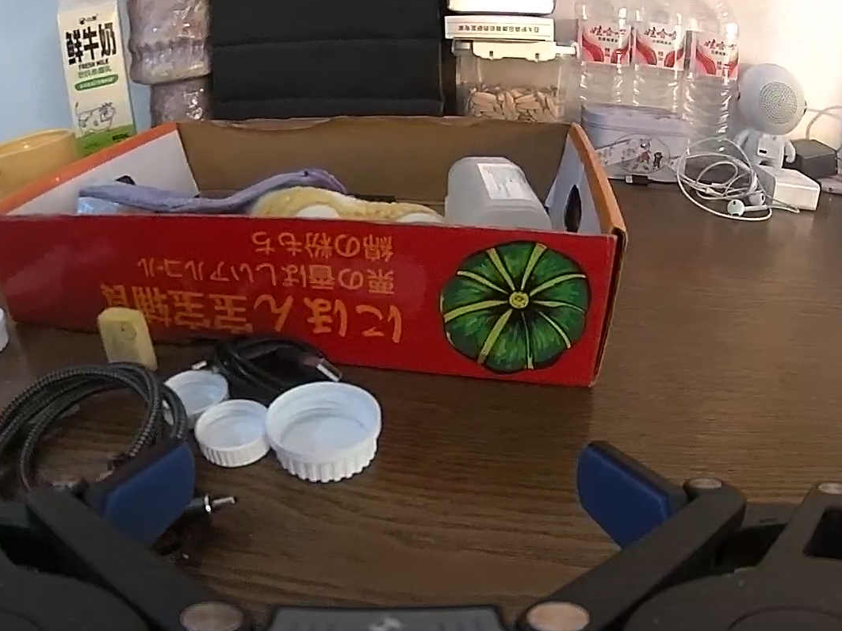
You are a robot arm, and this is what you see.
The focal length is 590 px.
(1) Is the white lid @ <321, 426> less than 0.062 meters wide? Yes or no?
Solution: yes
(2) As the camera sees it, how much left or right, up or down, and forward or back does the red cardboard box @ <414, 297> need to travel to get to the white lid @ <321, 426>? Give it in m.
Solution: 0.034 meters to the left, 0.047 meters down, 0.031 meters back
